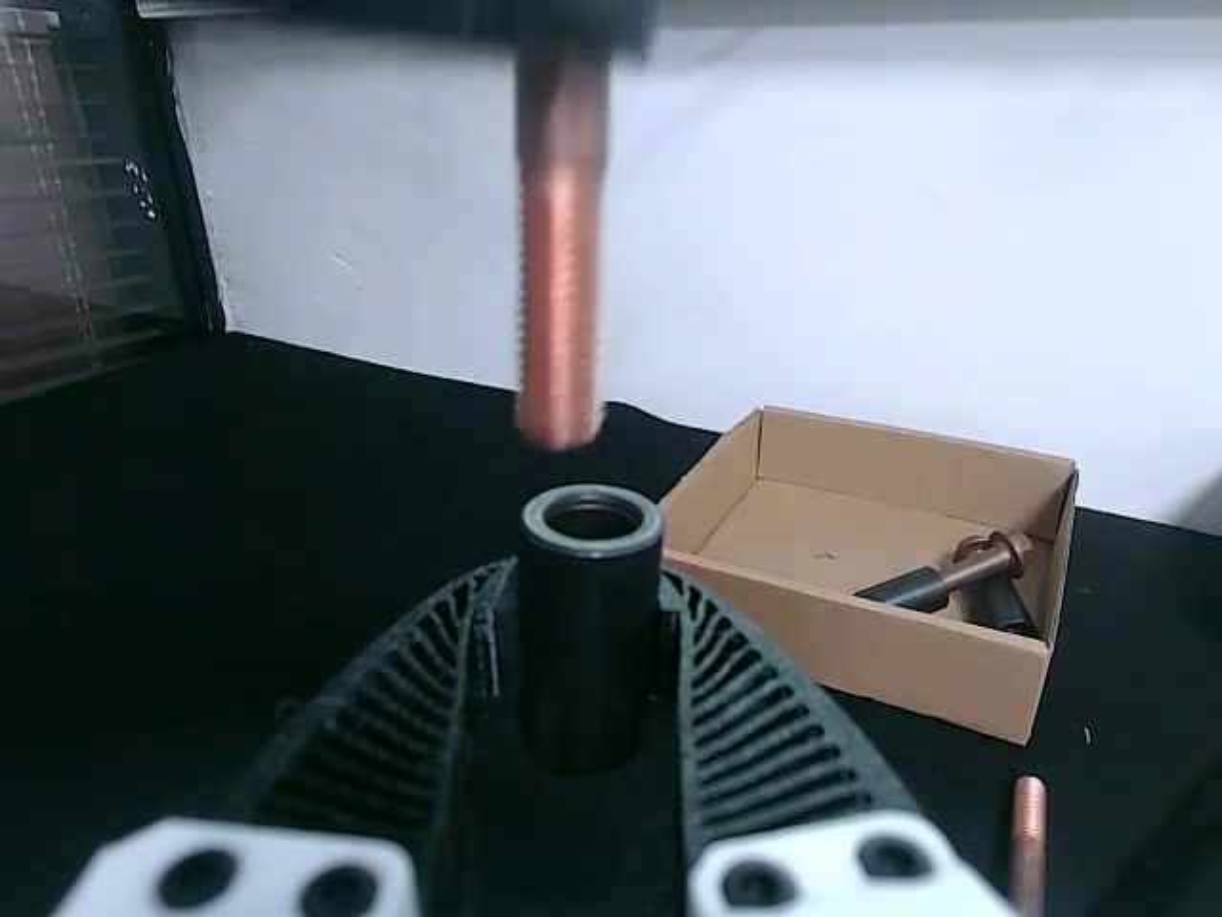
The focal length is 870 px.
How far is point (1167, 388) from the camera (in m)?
0.41
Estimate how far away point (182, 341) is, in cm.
74.6
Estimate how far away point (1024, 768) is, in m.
0.28
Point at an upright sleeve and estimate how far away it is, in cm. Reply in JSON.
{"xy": [590, 650], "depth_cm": 11.6}
